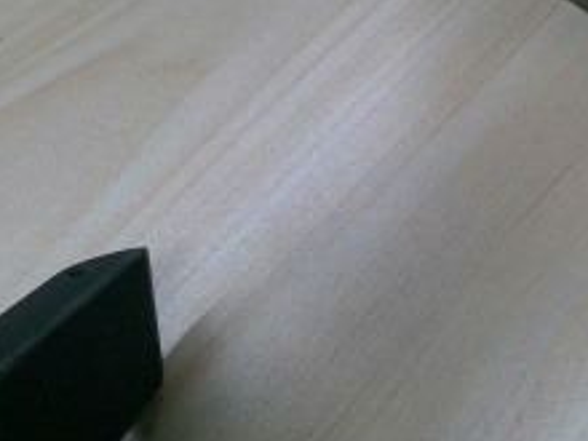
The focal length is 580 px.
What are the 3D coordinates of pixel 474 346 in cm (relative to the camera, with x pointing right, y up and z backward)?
(3.1, -2.1, -9.5)

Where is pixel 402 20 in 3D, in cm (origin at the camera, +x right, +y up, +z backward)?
(2.5, 4.6, -13.2)

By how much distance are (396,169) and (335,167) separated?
0.040 ft

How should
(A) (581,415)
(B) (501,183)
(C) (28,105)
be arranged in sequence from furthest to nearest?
1. (C) (28,105)
2. (B) (501,183)
3. (A) (581,415)

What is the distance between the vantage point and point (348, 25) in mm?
133

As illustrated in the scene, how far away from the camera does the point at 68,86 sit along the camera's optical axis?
135 millimetres

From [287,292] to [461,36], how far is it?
0.232 feet

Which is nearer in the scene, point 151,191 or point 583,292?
point 583,292

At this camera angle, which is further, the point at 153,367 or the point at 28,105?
the point at 28,105

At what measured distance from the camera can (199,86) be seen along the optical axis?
5.11 inches

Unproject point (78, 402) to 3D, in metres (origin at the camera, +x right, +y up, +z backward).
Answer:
(-0.023, -0.020, -0.069)

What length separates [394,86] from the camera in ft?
0.404

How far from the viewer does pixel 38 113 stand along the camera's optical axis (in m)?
0.132

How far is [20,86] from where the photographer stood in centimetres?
13.6

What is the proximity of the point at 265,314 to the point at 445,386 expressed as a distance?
0.033 metres

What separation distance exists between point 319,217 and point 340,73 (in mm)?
36

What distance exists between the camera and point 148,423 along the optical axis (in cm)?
9.8

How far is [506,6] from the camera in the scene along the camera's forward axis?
13.0 cm

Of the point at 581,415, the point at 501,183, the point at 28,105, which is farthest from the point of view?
the point at 28,105

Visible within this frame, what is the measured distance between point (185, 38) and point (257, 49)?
1.7 cm

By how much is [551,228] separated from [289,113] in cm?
5.8

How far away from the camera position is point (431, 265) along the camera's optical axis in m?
0.103
